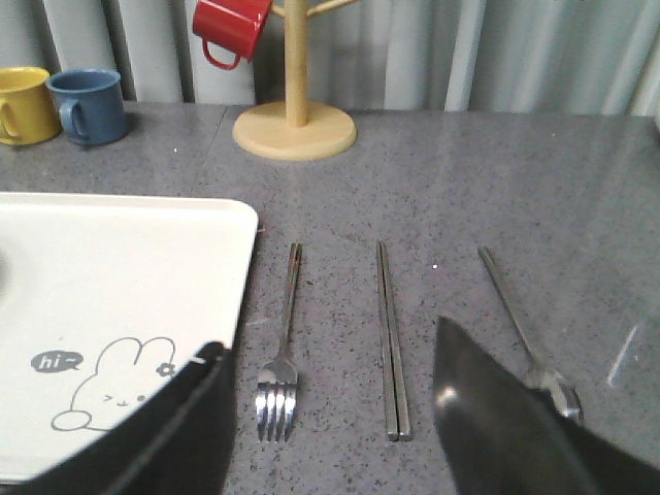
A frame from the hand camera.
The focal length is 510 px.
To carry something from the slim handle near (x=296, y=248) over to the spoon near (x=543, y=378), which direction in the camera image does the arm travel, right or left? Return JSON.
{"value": "right"}
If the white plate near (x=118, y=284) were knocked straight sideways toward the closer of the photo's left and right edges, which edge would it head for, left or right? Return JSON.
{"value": "left"}
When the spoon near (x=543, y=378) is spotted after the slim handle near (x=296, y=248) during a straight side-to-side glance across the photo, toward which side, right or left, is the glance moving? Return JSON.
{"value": "right"}
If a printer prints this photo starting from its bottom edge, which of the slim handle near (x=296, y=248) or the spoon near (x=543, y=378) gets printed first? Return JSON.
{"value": "the spoon"}
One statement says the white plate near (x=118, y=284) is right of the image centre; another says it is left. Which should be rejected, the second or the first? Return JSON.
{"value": "the first"}
